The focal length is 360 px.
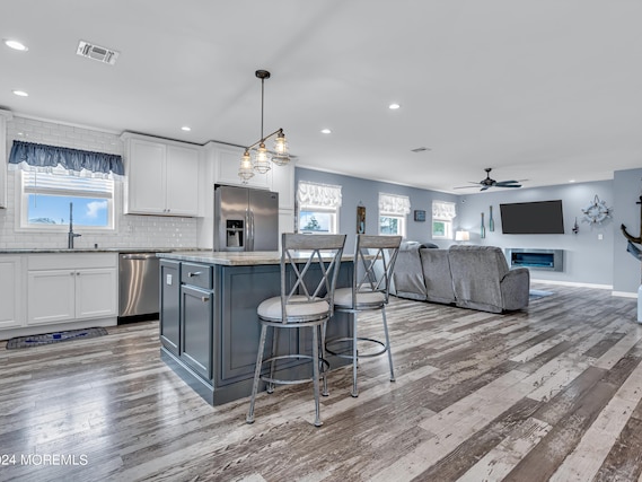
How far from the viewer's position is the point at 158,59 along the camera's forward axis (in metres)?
2.82

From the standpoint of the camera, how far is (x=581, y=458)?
163 centimetres

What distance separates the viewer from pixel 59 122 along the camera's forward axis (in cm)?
439

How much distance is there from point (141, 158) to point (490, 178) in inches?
249

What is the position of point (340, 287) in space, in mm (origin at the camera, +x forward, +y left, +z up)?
(2867, -158, -371)

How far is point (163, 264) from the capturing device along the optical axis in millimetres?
3015

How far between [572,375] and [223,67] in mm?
3636

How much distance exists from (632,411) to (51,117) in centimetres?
595

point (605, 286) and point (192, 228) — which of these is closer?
point (192, 228)

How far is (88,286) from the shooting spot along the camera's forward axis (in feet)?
13.7

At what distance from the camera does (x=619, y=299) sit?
19.9 feet

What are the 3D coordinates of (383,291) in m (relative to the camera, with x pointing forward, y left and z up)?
(2.72, -0.48, -0.39)

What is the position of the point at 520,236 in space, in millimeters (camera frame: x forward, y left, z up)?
(8985, -5144, 116)

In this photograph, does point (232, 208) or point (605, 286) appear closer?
point (232, 208)

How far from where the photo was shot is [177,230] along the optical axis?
17.4 ft

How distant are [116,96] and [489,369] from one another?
4163mm

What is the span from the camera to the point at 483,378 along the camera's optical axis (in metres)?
2.60

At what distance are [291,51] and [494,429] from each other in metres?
2.79

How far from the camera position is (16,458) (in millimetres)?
1736

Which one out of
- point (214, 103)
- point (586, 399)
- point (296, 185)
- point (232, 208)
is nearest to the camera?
point (586, 399)

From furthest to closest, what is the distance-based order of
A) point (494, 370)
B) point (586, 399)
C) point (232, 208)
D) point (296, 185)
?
point (296, 185)
point (232, 208)
point (494, 370)
point (586, 399)

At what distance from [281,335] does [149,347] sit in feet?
5.55

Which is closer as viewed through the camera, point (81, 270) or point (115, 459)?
point (115, 459)
